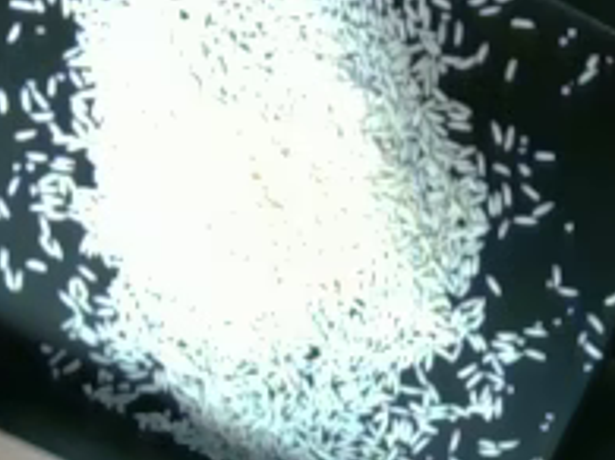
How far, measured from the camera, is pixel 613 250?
0.299 m

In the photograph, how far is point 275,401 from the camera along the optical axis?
0.984 ft

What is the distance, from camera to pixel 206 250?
0.303 meters

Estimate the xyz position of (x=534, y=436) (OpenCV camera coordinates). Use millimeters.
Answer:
(68, 62, 297)

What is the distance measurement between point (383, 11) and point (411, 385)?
110 mm

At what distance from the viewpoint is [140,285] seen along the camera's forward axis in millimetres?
304

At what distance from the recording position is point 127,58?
1.009 feet

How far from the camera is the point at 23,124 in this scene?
0.308 m

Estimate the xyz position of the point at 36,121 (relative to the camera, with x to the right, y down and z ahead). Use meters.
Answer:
(-0.076, -0.030, 0.308)

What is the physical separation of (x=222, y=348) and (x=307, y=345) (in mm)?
25

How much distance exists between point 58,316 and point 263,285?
0.060 m

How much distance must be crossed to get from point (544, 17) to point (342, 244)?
0.295 feet

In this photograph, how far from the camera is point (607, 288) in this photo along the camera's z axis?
29.9 cm

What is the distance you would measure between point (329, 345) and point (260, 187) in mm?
50

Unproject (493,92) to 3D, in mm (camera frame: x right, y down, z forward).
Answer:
(55, -40, 303)

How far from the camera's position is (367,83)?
304mm

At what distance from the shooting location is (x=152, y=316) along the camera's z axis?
0.303 metres

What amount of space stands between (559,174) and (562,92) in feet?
0.080
